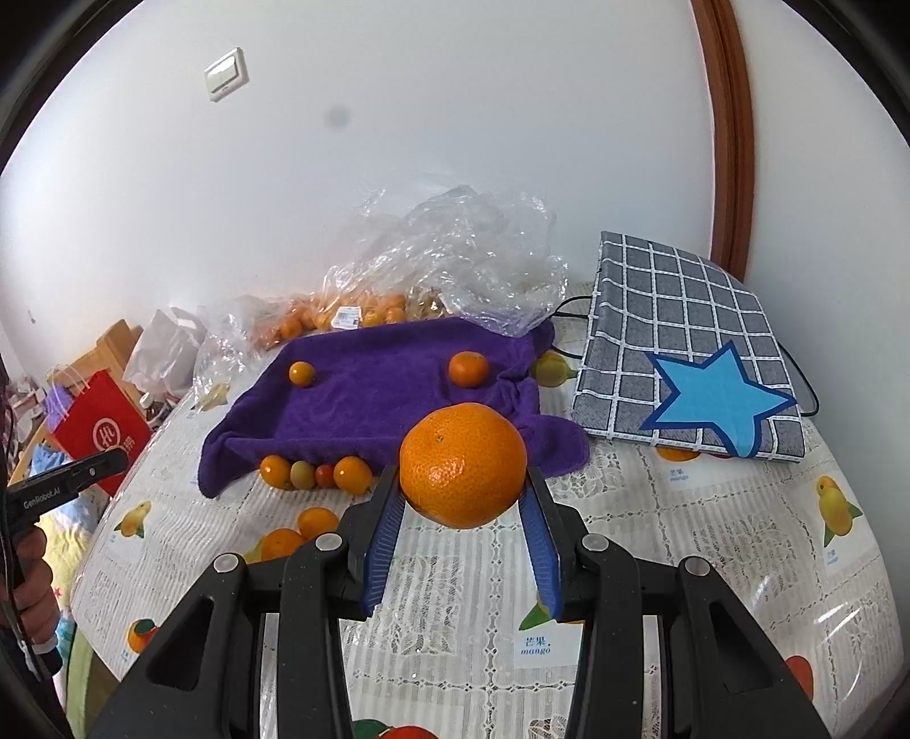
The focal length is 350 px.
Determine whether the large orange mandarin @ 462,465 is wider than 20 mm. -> yes
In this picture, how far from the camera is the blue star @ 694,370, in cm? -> 29.8 cm
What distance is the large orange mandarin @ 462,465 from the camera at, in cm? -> 9.6 cm
